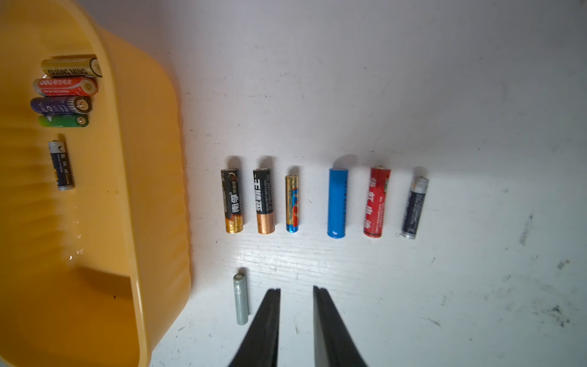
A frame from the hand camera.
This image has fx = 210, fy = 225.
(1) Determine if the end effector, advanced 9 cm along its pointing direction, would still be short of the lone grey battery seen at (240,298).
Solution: No
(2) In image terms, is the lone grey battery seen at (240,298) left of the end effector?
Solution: Yes
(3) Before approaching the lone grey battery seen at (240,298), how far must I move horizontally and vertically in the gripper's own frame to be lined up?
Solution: 4.6 cm to the left; 7.8 cm down
